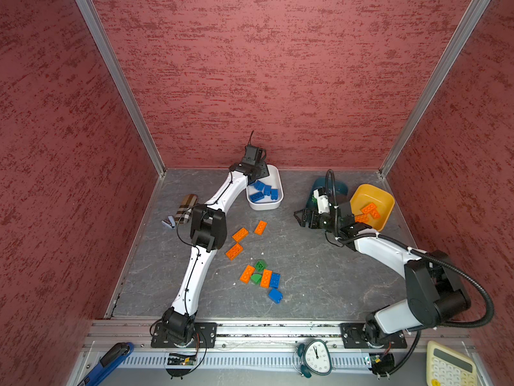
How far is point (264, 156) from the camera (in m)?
0.91
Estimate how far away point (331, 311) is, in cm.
80.9
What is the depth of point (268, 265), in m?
0.91
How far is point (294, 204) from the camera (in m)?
1.11
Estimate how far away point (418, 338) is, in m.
0.71
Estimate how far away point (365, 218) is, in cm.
102.2
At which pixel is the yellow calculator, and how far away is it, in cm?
(446, 367), 68.8 cm
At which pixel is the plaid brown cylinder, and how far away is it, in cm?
(191, 200), 106.9 cm
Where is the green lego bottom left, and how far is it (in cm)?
(256, 278), 85.5 cm
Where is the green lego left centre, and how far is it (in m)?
(260, 265), 0.887 m
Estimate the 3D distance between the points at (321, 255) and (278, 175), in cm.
42.1
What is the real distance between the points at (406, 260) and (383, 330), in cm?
27.6
